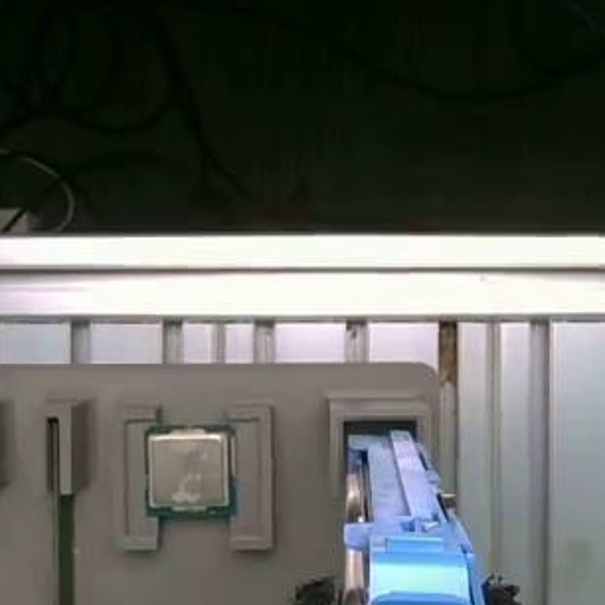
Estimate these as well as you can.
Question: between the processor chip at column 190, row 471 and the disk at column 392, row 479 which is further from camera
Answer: The processor chip.

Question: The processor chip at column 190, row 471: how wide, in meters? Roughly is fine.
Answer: 0.04 meters.

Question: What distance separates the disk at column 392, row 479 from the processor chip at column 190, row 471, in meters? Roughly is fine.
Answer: 0.14 meters.

